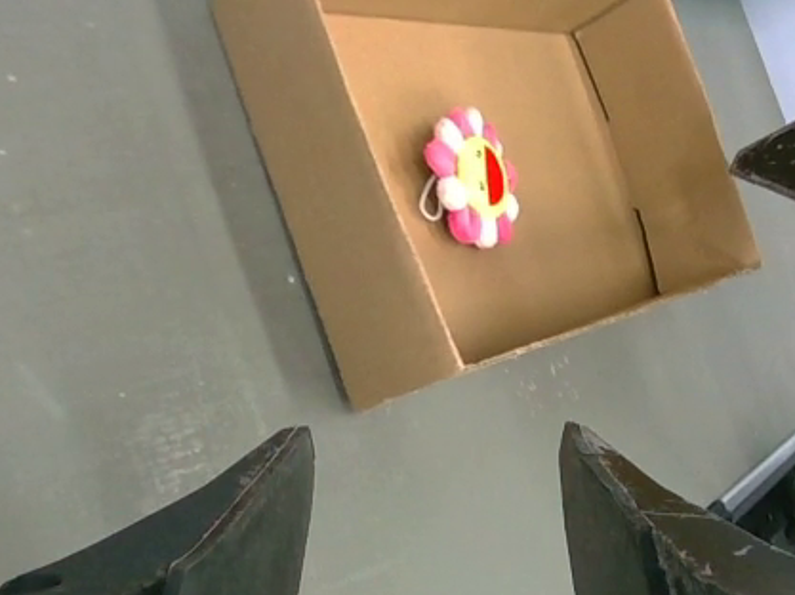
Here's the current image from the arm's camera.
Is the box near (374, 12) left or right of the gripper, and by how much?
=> left by 1.2 in
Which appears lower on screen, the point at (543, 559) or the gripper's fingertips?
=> the point at (543, 559)
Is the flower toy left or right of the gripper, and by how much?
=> right by 0.5 in
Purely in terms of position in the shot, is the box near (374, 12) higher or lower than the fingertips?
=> higher
